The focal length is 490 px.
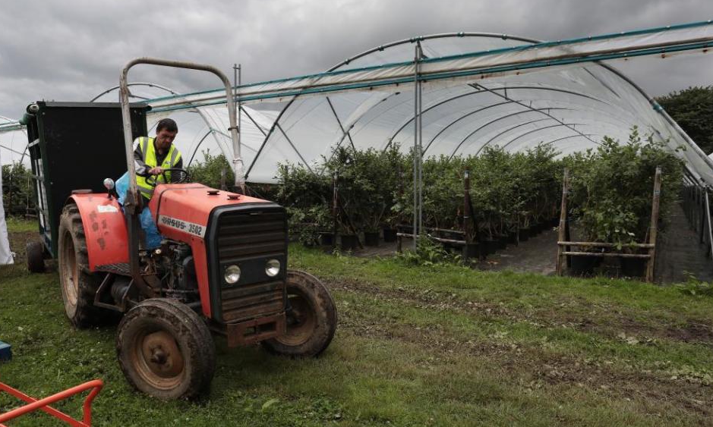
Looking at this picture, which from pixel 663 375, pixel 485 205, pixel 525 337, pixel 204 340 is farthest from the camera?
pixel 485 205

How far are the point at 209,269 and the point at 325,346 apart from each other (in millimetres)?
1186

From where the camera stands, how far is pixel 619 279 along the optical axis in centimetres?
676

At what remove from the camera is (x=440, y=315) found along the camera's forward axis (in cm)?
533

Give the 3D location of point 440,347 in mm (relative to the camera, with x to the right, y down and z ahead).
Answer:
(747, 1203, 4409)

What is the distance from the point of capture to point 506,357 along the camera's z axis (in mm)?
4196

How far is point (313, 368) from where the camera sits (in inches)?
150

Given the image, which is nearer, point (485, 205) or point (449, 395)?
point (449, 395)

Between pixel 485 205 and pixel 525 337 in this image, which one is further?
pixel 485 205

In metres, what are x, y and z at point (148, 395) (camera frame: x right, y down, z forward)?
(-1.42, 1.24, 3.35)

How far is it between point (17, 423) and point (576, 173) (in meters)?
7.70

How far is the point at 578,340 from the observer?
4.60 meters

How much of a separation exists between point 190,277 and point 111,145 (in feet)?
10.4

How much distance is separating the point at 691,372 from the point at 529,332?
4.34 feet

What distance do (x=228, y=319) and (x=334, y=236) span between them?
623 cm

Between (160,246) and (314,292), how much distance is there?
1285 millimetres

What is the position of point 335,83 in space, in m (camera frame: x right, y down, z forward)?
(-0.36, -2.21, 8.41)

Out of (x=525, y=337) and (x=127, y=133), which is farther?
(x=525, y=337)

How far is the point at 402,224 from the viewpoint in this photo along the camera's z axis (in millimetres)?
9674

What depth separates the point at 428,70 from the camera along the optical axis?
7402mm

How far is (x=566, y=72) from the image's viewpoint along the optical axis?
6848 millimetres

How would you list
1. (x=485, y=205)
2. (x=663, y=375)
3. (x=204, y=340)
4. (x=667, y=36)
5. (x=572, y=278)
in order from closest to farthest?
(x=204, y=340), (x=663, y=375), (x=667, y=36), (x=572, y=278), (x=485, y=205)

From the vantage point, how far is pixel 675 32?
5.68 m
